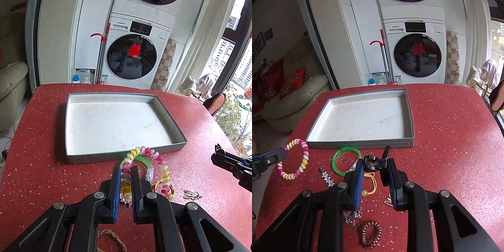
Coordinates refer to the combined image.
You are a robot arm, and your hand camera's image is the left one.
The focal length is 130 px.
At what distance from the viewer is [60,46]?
730mm

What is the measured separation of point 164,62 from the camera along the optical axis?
1316mm

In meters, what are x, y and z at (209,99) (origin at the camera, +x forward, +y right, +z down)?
(0.861, 0.652, -0.222)

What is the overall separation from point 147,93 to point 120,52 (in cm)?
82.8

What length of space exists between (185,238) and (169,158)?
0.926 ft

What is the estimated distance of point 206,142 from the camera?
39.4cm

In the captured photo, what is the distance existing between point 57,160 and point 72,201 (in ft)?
0.306

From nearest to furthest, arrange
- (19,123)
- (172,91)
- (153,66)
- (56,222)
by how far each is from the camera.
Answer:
(56,222)
(19,123)
(153,66)
(172,91)

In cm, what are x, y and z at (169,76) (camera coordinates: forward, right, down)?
(145.0, 52.2, -60.7)

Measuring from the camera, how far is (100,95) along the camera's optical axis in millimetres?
391

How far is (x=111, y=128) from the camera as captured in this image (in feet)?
1.099

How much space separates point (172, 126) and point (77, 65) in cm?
118.4

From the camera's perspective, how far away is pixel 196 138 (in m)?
0.396

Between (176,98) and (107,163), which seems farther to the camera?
(176,98)

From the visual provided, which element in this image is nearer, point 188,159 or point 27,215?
point 27,215

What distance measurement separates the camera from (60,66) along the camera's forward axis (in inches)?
33.21

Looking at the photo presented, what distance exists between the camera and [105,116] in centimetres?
36.4
